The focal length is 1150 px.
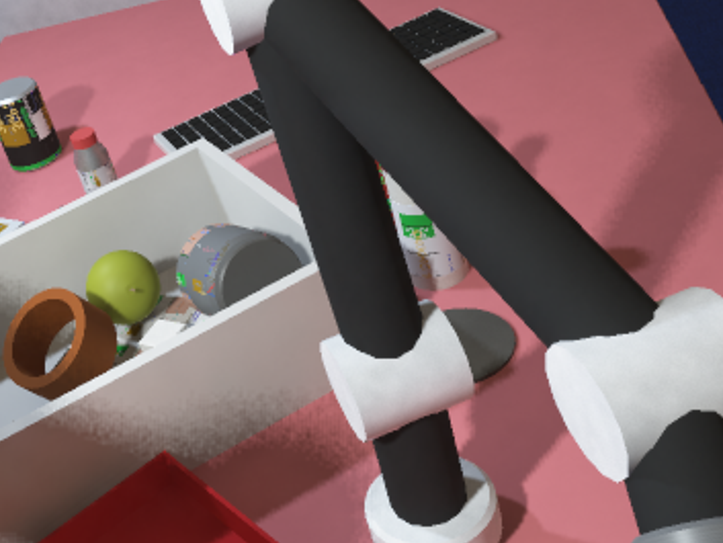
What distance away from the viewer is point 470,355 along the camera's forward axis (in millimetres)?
1012

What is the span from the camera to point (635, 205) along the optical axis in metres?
1.146

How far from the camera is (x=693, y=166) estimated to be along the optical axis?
1.180 metres

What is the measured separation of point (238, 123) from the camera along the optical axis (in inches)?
56.04

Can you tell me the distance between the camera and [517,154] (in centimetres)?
126.3

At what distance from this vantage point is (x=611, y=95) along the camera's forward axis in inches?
52.06

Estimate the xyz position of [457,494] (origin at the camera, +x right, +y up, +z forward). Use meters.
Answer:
(0.063, -0.153, 0.827)

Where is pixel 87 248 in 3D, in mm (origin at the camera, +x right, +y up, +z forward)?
(-279, 22, 1150)

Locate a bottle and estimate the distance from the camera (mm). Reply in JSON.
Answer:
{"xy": [91, 160], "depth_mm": 1309}

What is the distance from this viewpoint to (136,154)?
1.454m

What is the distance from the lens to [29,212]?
1.390 m
